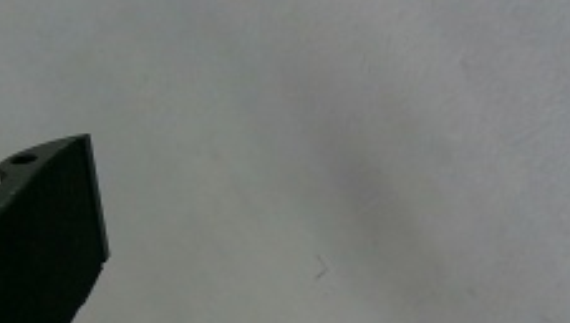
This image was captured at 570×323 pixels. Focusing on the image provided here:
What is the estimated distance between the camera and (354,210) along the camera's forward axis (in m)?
0.191

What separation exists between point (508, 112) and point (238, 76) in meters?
0.093

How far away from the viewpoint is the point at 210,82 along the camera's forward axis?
7.49 inches

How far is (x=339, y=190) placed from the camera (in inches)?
7.51

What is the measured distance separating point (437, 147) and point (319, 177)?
1.65 inches

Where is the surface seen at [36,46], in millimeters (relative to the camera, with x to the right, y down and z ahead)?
(-87, -40, 195)

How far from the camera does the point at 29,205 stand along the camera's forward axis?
0.079 metres

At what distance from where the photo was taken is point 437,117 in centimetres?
18.5

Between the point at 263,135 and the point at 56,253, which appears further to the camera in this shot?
the point at 263,135

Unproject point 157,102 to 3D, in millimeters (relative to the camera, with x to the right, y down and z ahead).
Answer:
(-44, -21, 193)

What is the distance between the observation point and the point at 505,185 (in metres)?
0.185

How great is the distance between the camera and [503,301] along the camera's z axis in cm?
19.0

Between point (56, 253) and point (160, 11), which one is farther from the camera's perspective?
point (160, 11)

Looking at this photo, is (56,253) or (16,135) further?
(16,135)

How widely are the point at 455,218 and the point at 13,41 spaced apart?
16.6 centimetres

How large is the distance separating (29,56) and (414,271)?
0.155 m

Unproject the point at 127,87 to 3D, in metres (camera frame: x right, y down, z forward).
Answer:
(-0.055, -0.026, 0.193)

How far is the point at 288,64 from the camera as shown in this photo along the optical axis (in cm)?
18.7

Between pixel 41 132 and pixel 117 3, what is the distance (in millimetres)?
53

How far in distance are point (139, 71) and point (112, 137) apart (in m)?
0.025

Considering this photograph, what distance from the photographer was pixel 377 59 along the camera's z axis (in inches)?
7.25
